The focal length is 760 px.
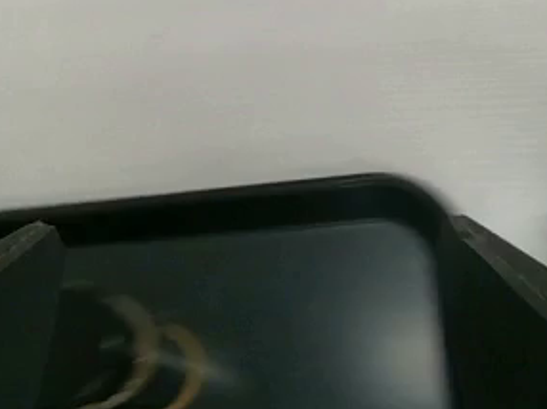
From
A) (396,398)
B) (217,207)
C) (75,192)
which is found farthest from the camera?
(75,192)

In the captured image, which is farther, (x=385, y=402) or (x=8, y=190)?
(x=8, y=190)

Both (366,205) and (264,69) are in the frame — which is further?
(264,69)

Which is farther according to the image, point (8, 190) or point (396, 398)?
point (8, 190)

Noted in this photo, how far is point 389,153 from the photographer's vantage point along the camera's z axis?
0.365 meters

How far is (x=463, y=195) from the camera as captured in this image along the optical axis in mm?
352

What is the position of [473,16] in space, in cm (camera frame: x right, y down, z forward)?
(10.2, -9.7, 37.9)

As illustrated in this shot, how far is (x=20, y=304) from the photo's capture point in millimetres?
127

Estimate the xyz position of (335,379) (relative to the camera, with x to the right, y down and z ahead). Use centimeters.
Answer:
(2.7, 7.6, 33.7)

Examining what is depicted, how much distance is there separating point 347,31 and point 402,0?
0.034 meters

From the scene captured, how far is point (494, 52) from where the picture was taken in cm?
37.1

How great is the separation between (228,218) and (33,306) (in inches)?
8.87

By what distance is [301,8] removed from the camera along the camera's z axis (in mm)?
398

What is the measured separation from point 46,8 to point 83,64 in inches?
1.85

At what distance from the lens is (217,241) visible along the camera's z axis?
36.6cm

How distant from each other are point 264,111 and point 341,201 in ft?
0.224

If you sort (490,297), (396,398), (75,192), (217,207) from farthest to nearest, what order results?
1. (75,192)
2. (217,207)
3. (396,398)
4. (490,297)

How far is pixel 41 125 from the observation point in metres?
0.403

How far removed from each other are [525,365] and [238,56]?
12.41 inches

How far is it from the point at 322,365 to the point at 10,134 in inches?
8.14

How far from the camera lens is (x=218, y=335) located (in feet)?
1.155

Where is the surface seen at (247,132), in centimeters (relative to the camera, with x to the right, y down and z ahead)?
(-1.3, -3.7, 38.1)

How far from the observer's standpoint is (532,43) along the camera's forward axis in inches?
14.52
